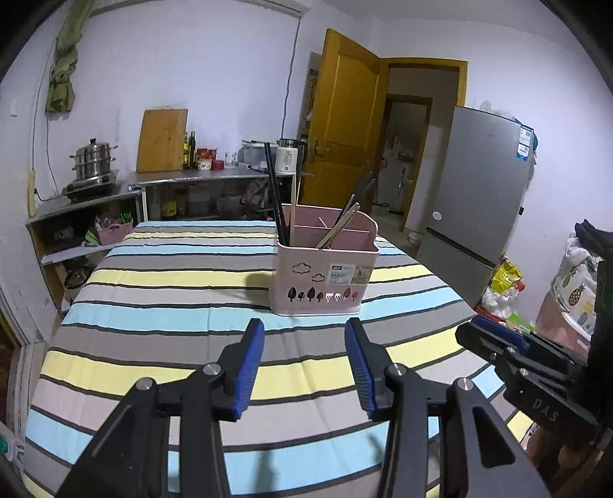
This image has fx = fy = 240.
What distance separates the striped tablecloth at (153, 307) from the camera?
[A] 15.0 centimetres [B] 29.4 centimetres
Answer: [B]
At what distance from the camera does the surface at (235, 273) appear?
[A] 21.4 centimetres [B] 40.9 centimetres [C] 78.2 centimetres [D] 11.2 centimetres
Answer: [B]
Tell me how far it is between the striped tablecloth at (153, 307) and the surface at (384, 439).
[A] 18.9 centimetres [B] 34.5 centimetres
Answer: [B]
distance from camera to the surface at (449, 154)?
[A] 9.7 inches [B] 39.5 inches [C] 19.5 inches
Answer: [B]
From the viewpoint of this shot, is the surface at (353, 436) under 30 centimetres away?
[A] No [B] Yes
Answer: [B]
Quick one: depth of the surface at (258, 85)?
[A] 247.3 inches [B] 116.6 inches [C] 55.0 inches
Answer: [C]
